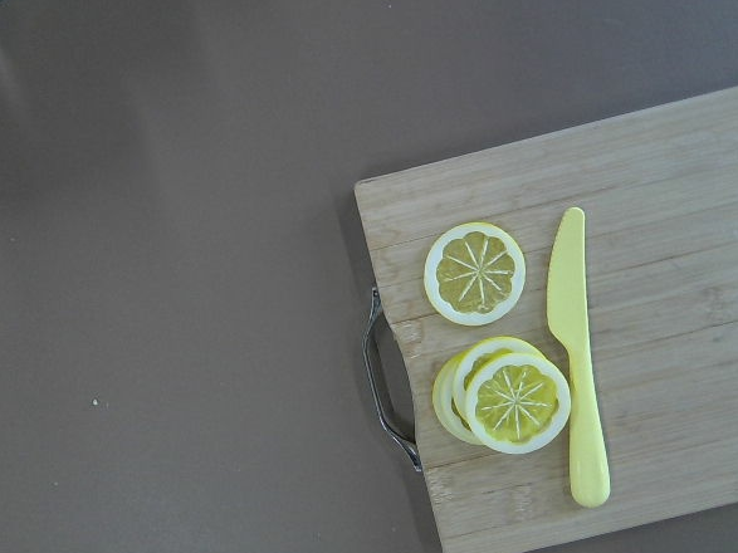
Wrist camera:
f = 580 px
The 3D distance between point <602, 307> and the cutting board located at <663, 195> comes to 0.071 metres.
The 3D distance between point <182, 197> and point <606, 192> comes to 0.246 metres.
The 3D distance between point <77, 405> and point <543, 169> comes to 0.313 metres.
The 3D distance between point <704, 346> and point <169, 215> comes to 0.322 metres.
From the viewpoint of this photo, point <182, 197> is 0.348 metres away.
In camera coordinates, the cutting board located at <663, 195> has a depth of 0.332 metres.
